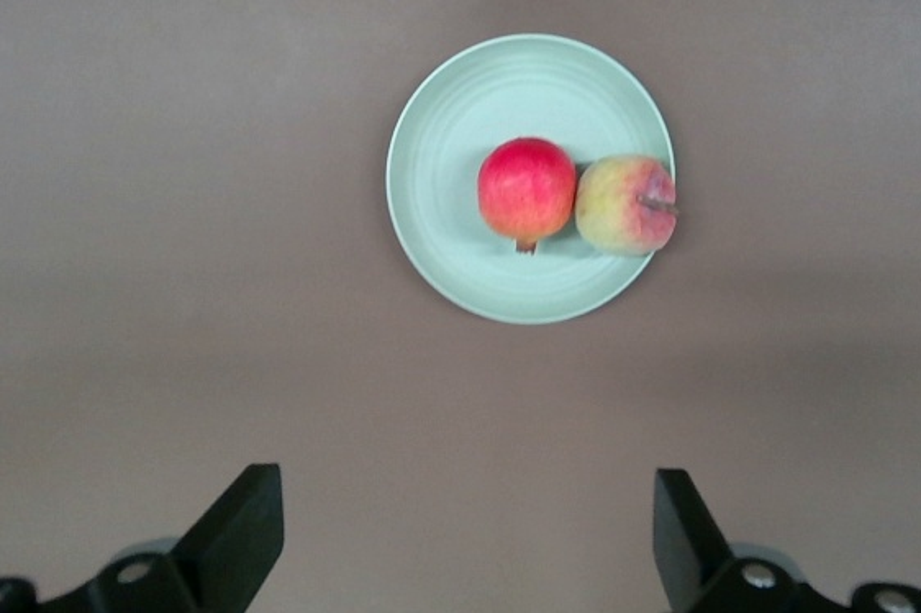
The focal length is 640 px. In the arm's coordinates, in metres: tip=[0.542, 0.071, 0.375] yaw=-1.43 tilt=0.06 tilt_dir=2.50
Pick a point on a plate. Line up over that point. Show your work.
Plate: pixel (556, 89)
Spot straight below the gripper: (517, 253)
Gap right in the image ≈ 0.032 m
Gap up in the image ≈ 0.131 m
Image right, in the arm's axes = (cos(yaw), sin(yaw)) = (cos(-1.43), sin(-1.43)) = (0.140, -0.990)
Image up, in the arm's axes = (-sin(yaw), cos(yaw)) = (0.990, 0.140)
Move = gap right × image right + gap up × image up = 0.032 × (0.140, -0.990) + 0.131 × (0.990, 0.140) = (0.134, -0.013) m
Target = tip + move = (0.542, 0.071) + (0.134, -0.013) = (0.676, 0.058) m
Length of the move = √(0.134² + (-0.013)²) = 0.135 m
Already lined up (within 0.02 m)? 0.135 ≥ 0.02, so no
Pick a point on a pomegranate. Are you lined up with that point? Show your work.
Pomegranate: pixel (528, 179)
Spot straight below the gripper: (517, 253)
Gap right in the image ≈ 0.010 m
Gap up in the image ≈ 0.063 m
Image right, in the arm's axes = (cos(yaw), sin(yaw)) = (cos(-1.43), sin(-1.43)) = (0.140, -0.990)
Image up, in the arm's axes = (-sin(yaw), cos(yaw)) = (0.990, 0.140)
Move = gap right × image right + gap up × image up = 0.010 × (0.140, -0.990) + 0.063 × (0.990, 0.140) = (0.064, -0.001) m
Target = tip + move = (0.542, 0.071) + (0.064, -0.001) = (0.606, 0.070) m
Length of the move = √(0.064² + (-0.001)²) = 0.064 m
Lined up (within 0.02 m)? 0.064 ≥ 0.02, so no
